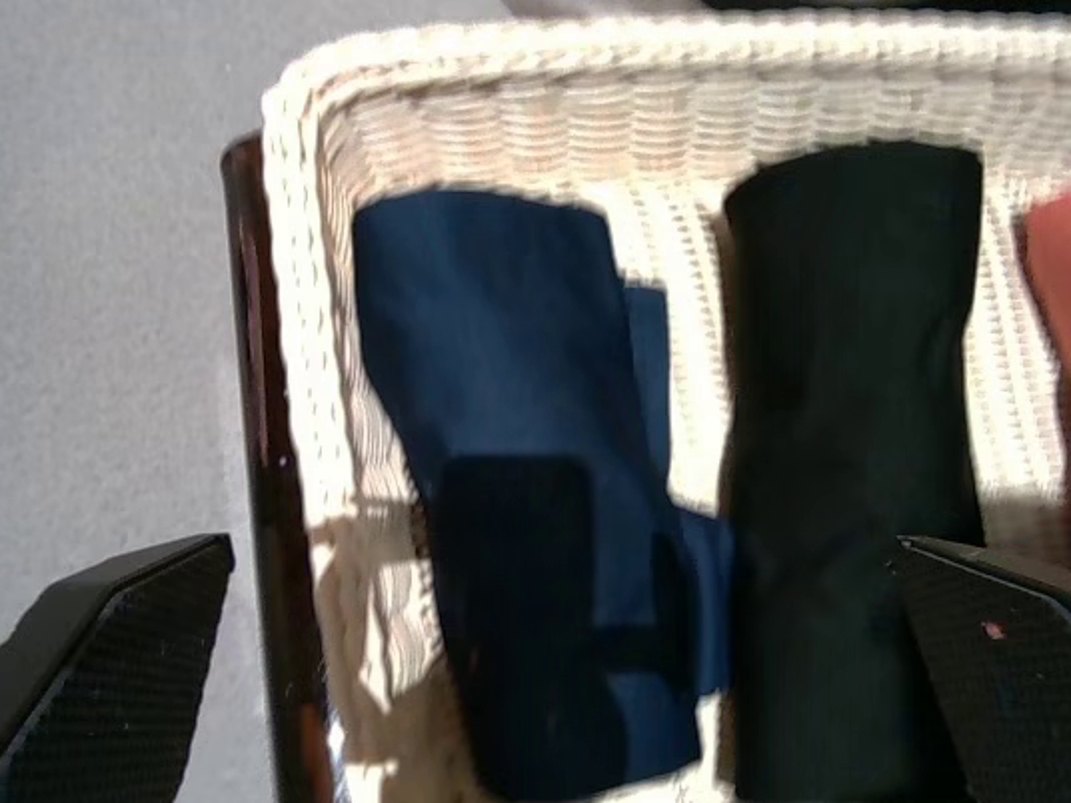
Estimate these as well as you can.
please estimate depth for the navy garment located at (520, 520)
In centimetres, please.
approx. 25.3cm
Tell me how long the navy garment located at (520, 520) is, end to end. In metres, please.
approx. 0.202m
